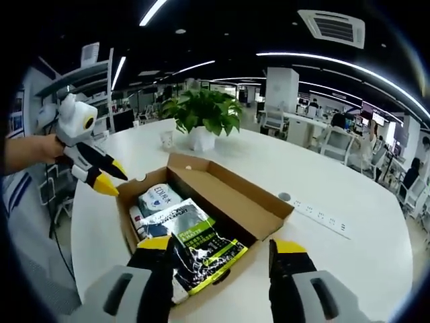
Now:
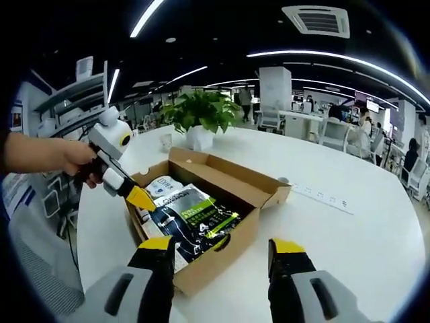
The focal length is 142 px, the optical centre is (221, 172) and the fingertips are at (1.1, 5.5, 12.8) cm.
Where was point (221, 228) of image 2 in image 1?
[220, 256]
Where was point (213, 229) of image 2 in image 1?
[212, 257]
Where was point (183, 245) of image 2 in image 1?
[181, 271]
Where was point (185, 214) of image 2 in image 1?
[183, 236]
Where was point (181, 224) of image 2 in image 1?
[179, 248]
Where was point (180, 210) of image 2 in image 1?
[177, 231]
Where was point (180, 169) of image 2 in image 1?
[179, 180]
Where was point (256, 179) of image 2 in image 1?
[257, 194]
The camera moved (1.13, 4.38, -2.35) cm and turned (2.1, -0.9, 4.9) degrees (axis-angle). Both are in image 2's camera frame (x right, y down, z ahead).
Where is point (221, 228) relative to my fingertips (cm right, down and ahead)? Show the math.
In image 1: (220, 256)
Lens distortion: too large to triangulate
Depth ≈ 20.1 cm
Right of the camera ≈ 0.0 cm
Down from the camera ≈ 8.3 cm
From the fingertips = (right, down, depth) − fingertips = (0.0, 8.3, 20.1) − (1.1, 5.5, 12.8) = (-1.1, 2.8, 7.3) cm
Between the fingers? no
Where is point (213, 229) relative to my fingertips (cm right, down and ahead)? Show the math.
In image 1: (212, 257)
Lens distortion: too large to triangulate
Depth ≈ 19.9 cm
Right of the camera ≈ -1.1 cm
Down from the camera ≈ 8.5 cm
From the fingertips = (right, down, depth) − fingertips = (-1.1, 8.5, 19.9) − (1.1, 5.5, 12.8) = (-2.2, 3.0, 7.1) cm
Between the fingers? no
